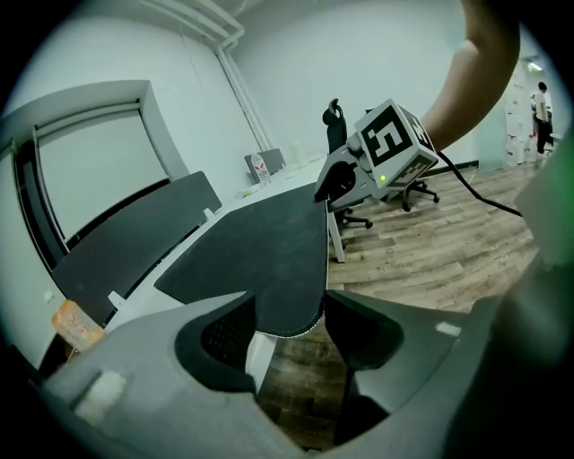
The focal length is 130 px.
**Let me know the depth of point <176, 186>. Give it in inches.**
about 19.6 inches

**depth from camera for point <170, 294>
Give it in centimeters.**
about 19.1 centimeters

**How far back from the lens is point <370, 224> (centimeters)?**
about 118.6 centimeters

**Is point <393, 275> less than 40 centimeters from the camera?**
no

